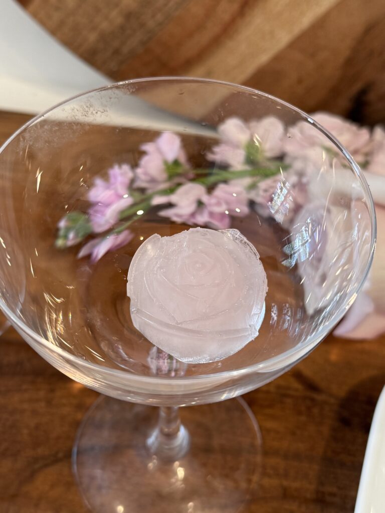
Operator: Estimate the camera's range to the green flower stem at (147, 199). [cm] Just the number.
Robot: 33.0
Operator: Is the glass stem at (169, 436) nearer than 10 cm to the camera or not?
Robot: no
Operator: Please verify whether the lens is less than 56 cm from the spot at (73, 418).
Robot: yes
Operator: What is the distance between the spot at (354, 389) and the green flower stem at (147, 199), measured point to point in cm? Just the number.
Robot: 10.7
Operator: Give the depth of the rose-shaped ice cube at (198, 293) relative to the camera. [cm] Just the number.
Robot: 29.8
Operator: Okay, the spot at (336, 84) versus the spot at (354, 389): which one's closer to the camera?
Robot: spot at (354, 389)
